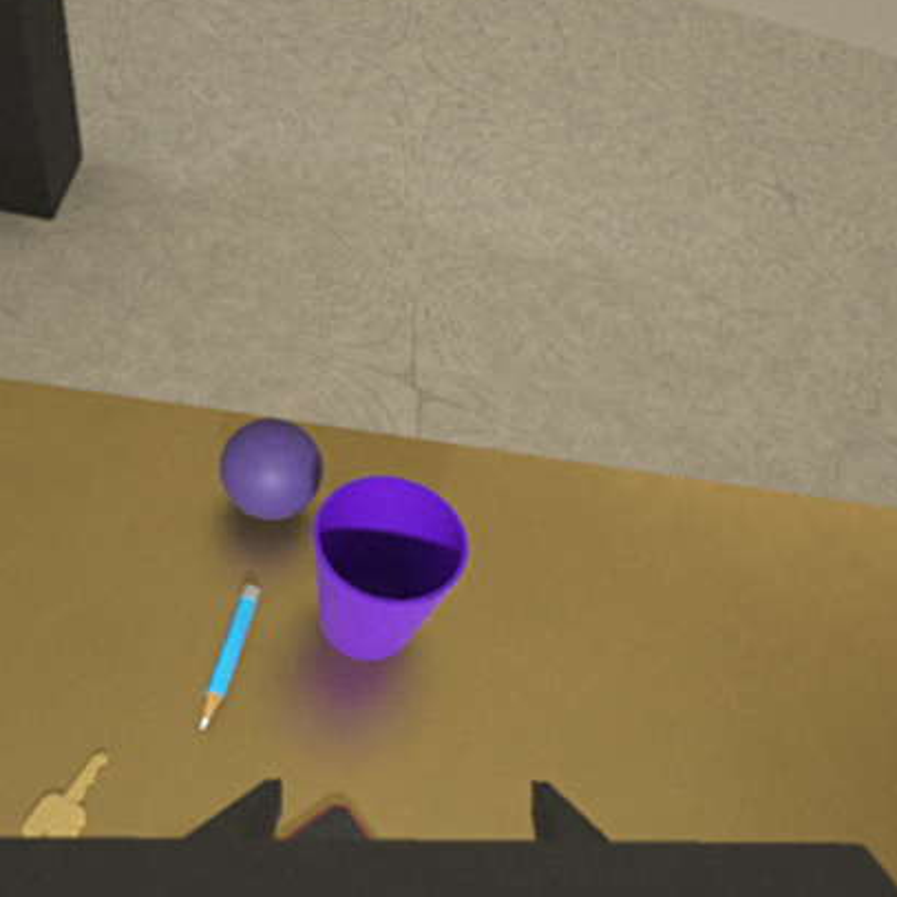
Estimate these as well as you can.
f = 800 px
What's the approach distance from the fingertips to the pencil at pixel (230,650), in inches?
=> 12.1 inches.
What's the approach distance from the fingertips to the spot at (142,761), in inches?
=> 10.1 inches.
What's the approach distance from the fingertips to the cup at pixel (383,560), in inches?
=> 14.4 inches.
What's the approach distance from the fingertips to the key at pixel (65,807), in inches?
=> 9.0 inches.
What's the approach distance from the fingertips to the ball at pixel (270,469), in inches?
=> 13.9 inches.
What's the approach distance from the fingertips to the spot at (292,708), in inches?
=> 11.8 inches.
